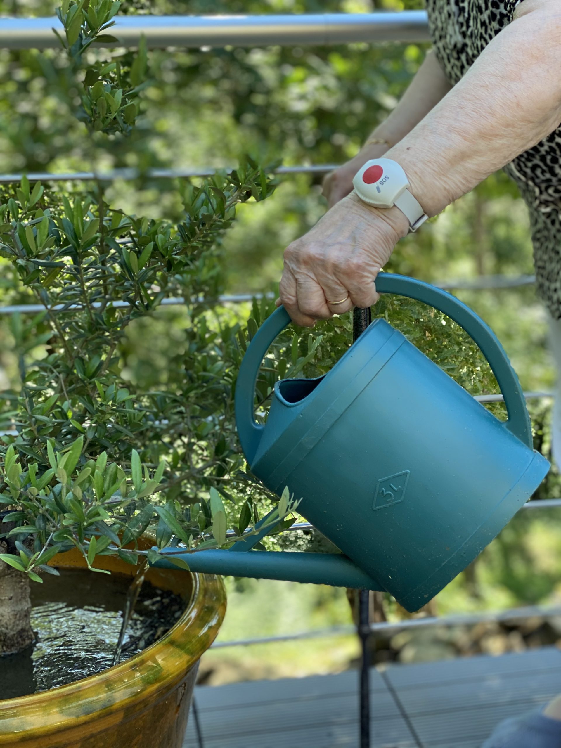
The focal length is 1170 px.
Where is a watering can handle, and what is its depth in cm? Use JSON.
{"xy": [399, 289], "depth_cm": 87.9}
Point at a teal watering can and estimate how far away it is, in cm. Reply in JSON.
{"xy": [386, 458], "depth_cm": 85.1}
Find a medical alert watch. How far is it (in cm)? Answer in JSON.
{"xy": [388, 189], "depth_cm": 87.5}
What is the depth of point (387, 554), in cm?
86.7
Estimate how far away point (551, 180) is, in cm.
104.3
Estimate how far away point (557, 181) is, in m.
1.040
